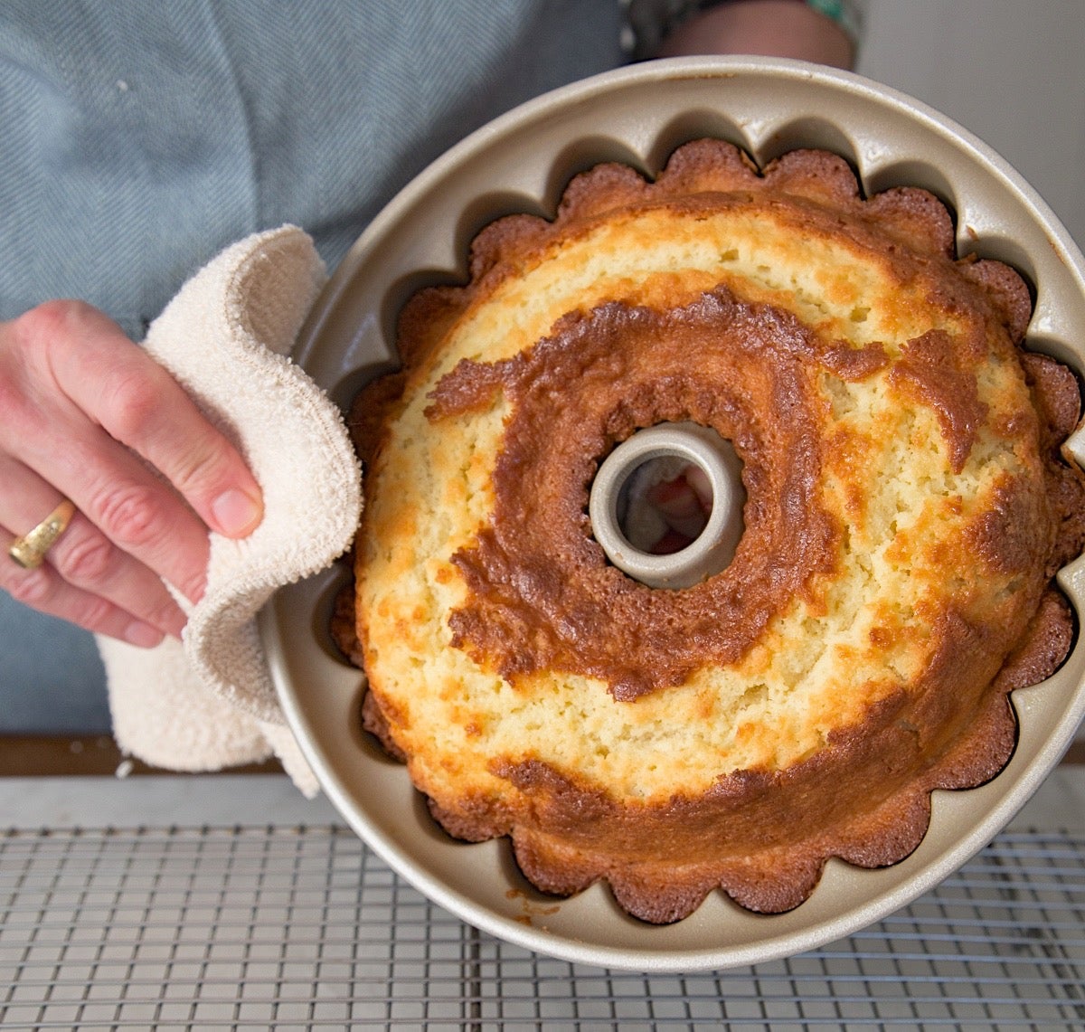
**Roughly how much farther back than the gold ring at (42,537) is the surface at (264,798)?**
It's 3.4 inches deeper.

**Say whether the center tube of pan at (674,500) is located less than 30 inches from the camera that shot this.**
Yep.

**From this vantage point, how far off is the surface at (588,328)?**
17.2 inches, roughly.

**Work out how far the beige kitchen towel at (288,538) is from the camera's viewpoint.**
The beige kitchen towel at (288,538) sits about 17.2 inches away.

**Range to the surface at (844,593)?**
It's roughly 16.4 inches from the lens.

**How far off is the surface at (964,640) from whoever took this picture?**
About 16.2 inches.

